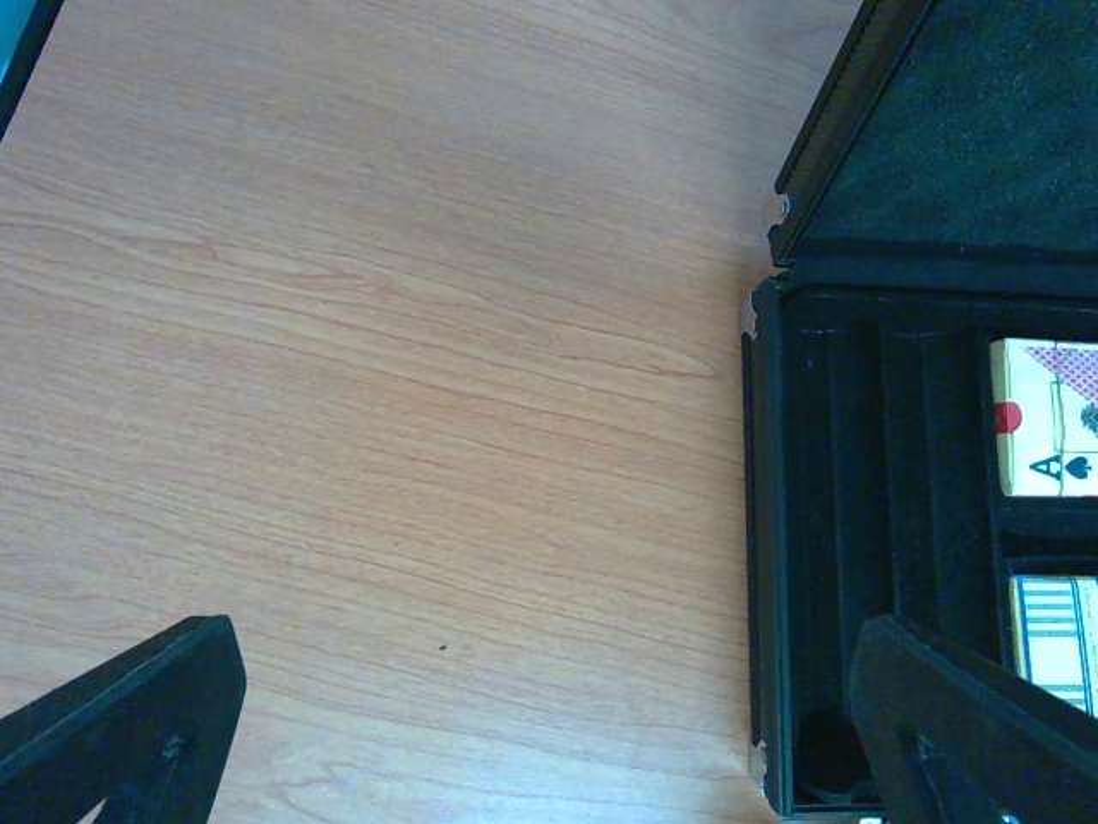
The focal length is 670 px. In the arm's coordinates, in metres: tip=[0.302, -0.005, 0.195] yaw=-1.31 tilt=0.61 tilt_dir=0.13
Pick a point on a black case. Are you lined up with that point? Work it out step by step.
Black case: at (935, 236)
Where the gripper would land if lowered straight down: (506, 573)
Gap right in the image ≈ 0.166 m
Gap up in the image ≈ 0.132 m
Image right, in the arm's axes = (cos(yaw), sin(yaw)) = (cos(-1.31), sin(-1.31)) = (0.258, -0.966)
Image up, in the arm's axes = (-sin(yaw), cos(yaw)) = (0.966, 0.258)
Move = gap right × image right + gap up × image up = 0.166 × (0.258, -0.966) + 0.132 × (0.966, 0.258) = (0.170, -0.126) m
Target = tip + move = (0.302, -0.005) + (0.170, -0.126) = (0.472, -0.131) m
Length of the move = √(0.170² + (-0.126)²) = 0.212 m
Lined up (within 0.02 m)? 0.212 ≥ 0.02, so no
